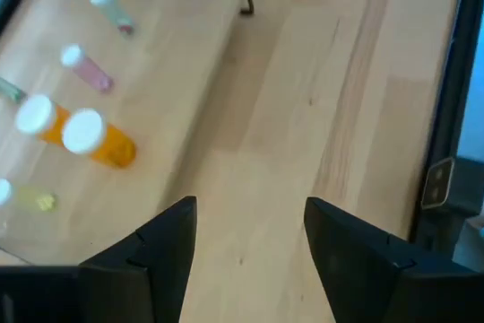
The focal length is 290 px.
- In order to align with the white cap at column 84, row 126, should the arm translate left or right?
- left
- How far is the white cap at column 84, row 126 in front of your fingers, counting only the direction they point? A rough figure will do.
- about 18 centimetres
